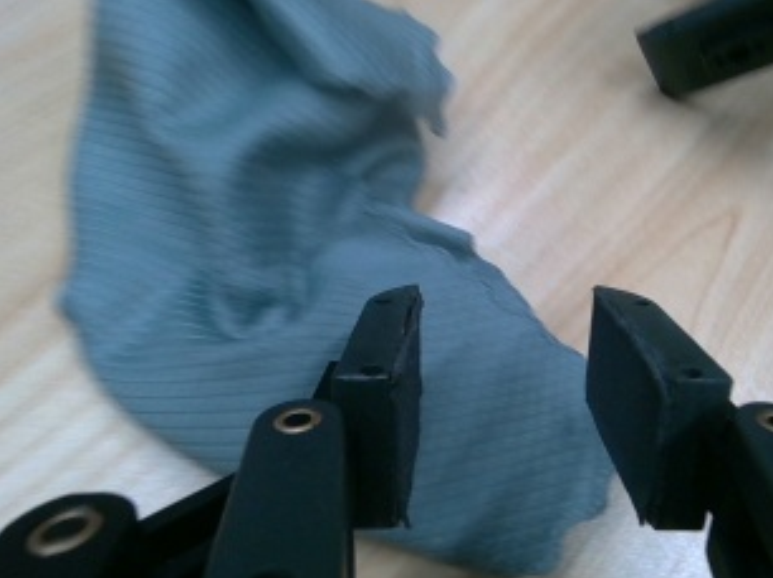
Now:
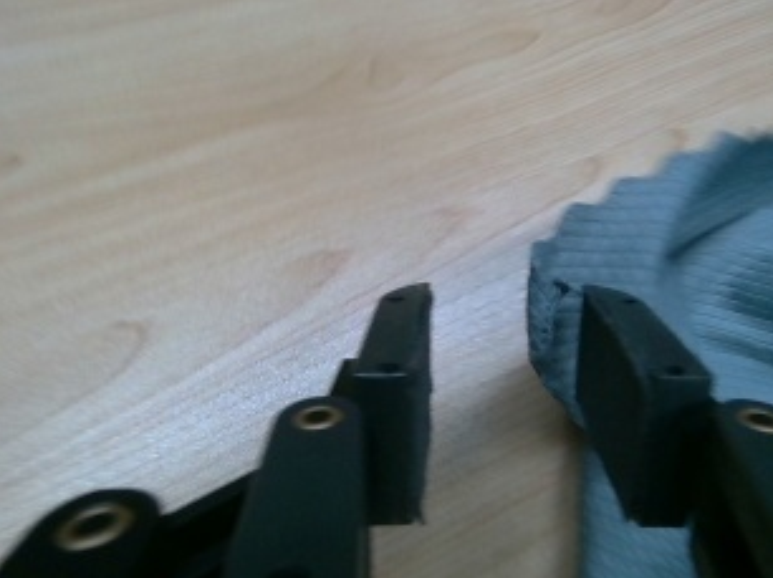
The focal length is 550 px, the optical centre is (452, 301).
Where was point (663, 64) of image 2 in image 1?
out of view
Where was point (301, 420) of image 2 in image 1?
on the gripper
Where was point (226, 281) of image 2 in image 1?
out of view
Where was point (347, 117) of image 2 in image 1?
out of view
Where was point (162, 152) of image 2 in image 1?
out of view
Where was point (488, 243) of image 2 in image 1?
out of view
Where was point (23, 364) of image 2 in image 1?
out of view
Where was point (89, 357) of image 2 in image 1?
out of view
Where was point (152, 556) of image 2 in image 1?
on the gripper
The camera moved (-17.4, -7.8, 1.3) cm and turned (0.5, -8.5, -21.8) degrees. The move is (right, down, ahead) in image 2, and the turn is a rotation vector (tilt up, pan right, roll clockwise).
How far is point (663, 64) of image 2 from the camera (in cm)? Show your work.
In image 1: out of view, so can't triangulate
Depth ≈ 19.4 cm
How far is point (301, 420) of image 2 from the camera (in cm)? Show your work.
In image 1: it moves with the camera, so can't triangulate
Depth ≈ 7.0 cm
